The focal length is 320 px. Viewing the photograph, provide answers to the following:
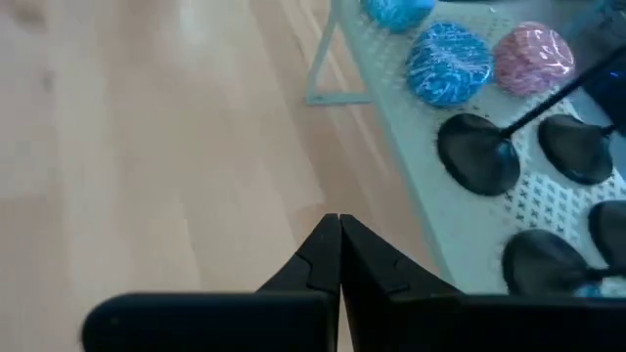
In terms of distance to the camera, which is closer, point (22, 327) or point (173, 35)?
point (22, 327)

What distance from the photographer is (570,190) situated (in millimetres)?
262

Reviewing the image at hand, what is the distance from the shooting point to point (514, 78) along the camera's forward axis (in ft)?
0.914

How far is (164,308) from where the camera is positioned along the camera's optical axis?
3.4cm

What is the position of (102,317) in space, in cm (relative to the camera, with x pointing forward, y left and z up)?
(3.4, 2.2, -1.5)

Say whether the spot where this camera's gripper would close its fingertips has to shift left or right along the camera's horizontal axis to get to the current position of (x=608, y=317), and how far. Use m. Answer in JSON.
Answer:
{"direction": "right", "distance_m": 0.021}

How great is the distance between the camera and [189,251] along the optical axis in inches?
11.18

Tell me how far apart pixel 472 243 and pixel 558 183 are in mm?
116

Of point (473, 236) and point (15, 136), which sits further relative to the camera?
point (15, 136)

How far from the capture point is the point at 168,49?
37.0cm

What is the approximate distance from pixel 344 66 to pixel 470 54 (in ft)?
0.749

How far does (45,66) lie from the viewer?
31.8cm

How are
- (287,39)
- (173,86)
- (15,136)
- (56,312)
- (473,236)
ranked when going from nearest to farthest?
(473,236)
(56,312)
(15,136)
(173,86)
(287,39)

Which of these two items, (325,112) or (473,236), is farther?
(325,112)

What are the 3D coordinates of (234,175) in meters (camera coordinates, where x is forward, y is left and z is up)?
(0.327, 0.080, -0.001)

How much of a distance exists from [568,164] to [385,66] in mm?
174

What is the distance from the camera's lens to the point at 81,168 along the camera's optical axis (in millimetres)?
287

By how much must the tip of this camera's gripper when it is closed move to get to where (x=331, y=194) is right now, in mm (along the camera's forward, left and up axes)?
(241, -11, -3)

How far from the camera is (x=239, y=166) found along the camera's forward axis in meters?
0.333

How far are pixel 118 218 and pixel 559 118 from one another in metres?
0.402

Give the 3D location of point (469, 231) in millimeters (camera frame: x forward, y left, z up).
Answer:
(214, -107, -39)

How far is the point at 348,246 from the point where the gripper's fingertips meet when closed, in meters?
0.025

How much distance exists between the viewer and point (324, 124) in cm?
38.9

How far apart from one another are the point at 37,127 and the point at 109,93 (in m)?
0.069

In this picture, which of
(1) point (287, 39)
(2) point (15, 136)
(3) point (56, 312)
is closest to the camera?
(3) point (56, 312)

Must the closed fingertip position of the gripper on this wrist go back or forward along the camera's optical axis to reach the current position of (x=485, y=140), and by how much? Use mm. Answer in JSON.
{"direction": "forward", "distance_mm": 120}

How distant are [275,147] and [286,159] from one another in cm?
1.9
